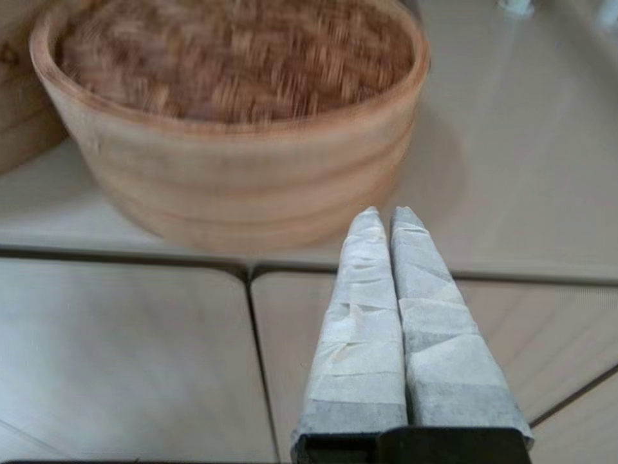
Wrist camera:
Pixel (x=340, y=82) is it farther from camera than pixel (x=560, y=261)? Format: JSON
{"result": false}

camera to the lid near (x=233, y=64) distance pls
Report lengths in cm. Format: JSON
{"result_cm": 27.8}

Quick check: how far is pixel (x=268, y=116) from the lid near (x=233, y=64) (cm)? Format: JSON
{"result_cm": 5.8}

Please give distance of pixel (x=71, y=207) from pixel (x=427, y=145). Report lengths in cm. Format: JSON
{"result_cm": 31.3}

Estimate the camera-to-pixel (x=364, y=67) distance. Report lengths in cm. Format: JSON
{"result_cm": 28.6}

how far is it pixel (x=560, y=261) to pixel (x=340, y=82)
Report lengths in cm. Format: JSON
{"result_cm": 22.4}

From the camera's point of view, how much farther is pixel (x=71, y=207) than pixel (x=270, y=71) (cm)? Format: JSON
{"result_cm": 6.3}

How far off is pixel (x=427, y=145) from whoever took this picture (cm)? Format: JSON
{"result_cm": 40.5}

